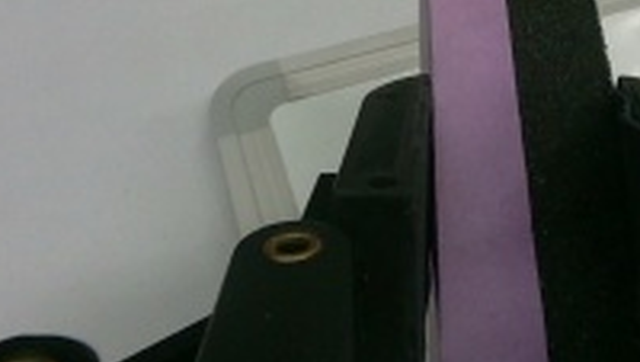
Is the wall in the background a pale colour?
Yes, it's pale grey or white.
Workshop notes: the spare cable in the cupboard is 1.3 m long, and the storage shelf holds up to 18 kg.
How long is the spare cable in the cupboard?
The spare cable is 1.3 m long.
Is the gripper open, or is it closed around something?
It looks closed against a purple and black object.
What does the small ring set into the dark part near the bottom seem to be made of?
It seems to be made of a brass-coloured metal.
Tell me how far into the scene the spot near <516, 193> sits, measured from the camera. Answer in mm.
About 87mm.
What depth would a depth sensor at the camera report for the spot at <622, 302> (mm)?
About 80mm.
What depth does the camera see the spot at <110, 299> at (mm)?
About 210mm.
